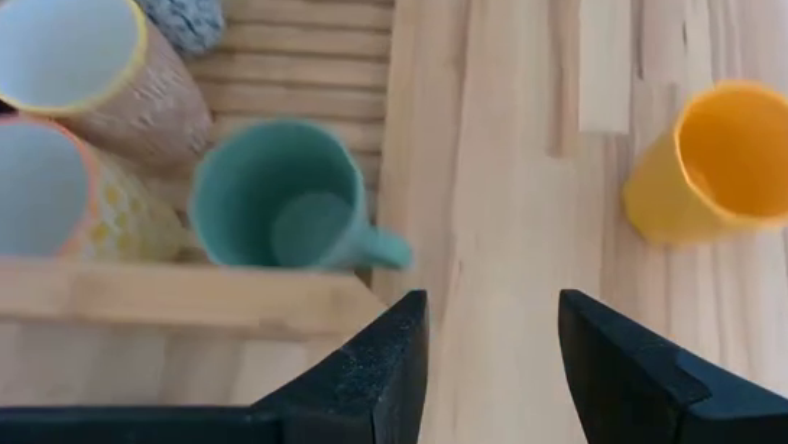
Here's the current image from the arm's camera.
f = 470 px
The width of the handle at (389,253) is 2.5 centimeters.
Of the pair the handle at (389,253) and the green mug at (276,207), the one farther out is the green mug.
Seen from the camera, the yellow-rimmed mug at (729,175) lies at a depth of 33.3 centimeters.
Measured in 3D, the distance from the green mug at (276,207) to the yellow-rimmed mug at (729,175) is 31.9 centimeters.
